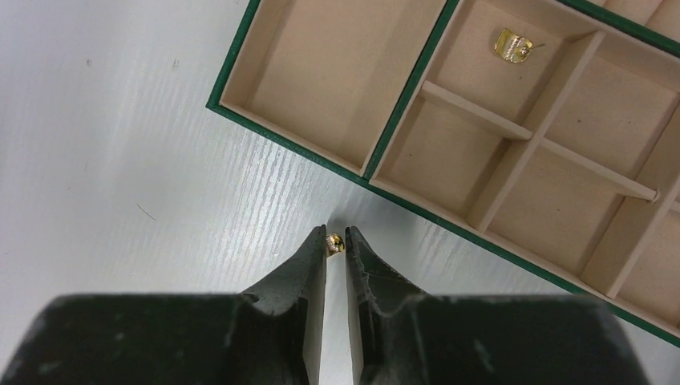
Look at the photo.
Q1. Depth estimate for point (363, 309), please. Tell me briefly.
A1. I'd estimate 0.068 m.

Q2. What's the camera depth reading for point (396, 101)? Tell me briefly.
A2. Roughly 0.125 m from the viewpoint.

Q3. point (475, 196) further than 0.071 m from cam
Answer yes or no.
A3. Yes

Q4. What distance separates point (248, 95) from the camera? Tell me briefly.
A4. Depth: 0.147 m.

